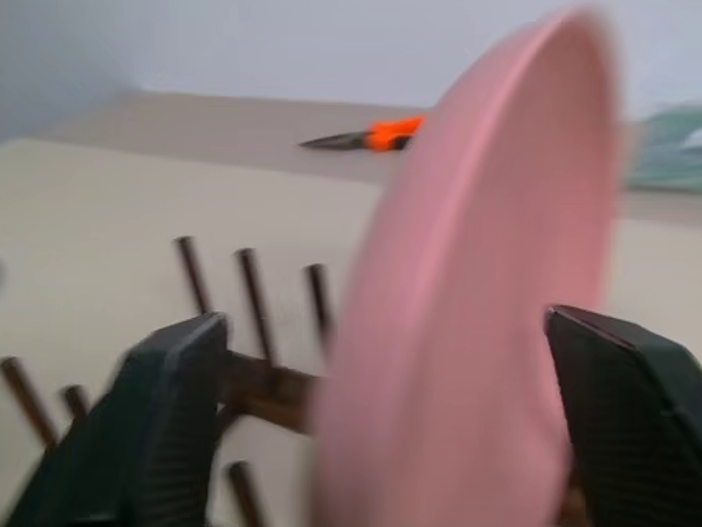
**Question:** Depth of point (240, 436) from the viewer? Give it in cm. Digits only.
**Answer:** 29.3

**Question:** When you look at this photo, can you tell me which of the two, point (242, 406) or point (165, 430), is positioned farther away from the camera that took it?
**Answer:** point (242, 406)

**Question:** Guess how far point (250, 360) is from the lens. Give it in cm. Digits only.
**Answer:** 31.6

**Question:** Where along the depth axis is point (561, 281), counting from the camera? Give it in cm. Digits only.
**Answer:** 22.2

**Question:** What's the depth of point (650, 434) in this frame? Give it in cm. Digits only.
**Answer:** 6.9

